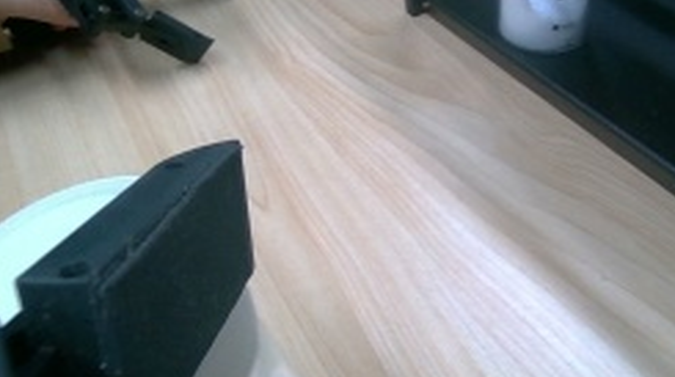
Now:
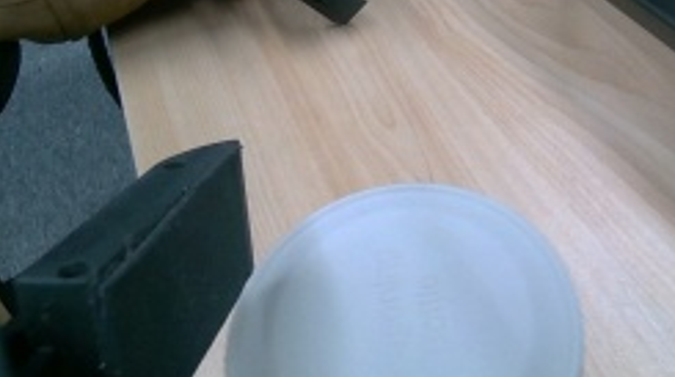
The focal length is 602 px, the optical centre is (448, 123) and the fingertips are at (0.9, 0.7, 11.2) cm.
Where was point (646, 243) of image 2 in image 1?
[454, 235]
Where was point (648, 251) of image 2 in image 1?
[458, 241]
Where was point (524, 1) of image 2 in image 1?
[367, 30]
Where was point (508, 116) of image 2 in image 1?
[340, 135]
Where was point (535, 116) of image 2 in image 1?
[366, 133]
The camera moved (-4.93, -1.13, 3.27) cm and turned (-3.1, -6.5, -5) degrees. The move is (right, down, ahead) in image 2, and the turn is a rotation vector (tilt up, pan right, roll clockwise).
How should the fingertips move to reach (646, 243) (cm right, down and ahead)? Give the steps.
Match in image 1: (454, 235)
Lens distortion: small
Corrected for the turn = (454, 235) rotated by (3.1, 6.5, 5) degrees = (514, 205)
Shift in x = 514 - 646 = -132 px
Pixels from centre = 514 - 448 = 66 px
Depth = (focal length * move right - pixels from centre * move ahead) / shift = (602 * (-4.93) - 66 * 3.27) / (-132) = (-2967.86 - 215.82) / (-132) = -3183.68 / (-132) = 24.1 cm
Right of the camera = (x - centre x) * depth / focal length = (646 - 448) * 24.1 / 602 = 7.9 cm
Down from the camera = (y - centre y) * depth / focal length = (243 - 123) * 24.1 / 602 = 4.8 cm
Offset = (right, down, depth) - fingertips = (7.9, 4.8, 24.1) - (0.9, 0.7, 11.2) = (7.0, 4.1, 12.9) cm
Between the fingers? no
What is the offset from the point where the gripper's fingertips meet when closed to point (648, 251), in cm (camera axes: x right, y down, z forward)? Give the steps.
Match in image 1: (458, 241)
Lens distortion: small
Corrected for the turn = (458, 241) rotated by (3.1, 6.5, 5) degrees = (517, 212)
Shift in x = 517 - 648 = -131 px
Pixels from centre = 517 - 448 = 69 px
Depth = (focal length * move right - pixels from centre * move ahead) / shift = (602 * (-4.93) - 69 * 3.27) / (-131) = (-2967.86 - 225.63) / (-131) = -3193.49 / (-131) = 24.4 cm
Right of the camera = (x - centre x) * depth / focal length = (648 - 448) * 24.4 / 602 = 8.1 cm
Down from the camera = (y - centre y) * depth / focal length = (251 - 123) * 24.4 / 602 = 5.2 cm
Offset = (right, down, depth) - fingertips = (8.1, 5.2, 24.4) - (0.9, 0.7, 11.2) = (7.2, 4.5, 13.2) cm
Between the fingers? no
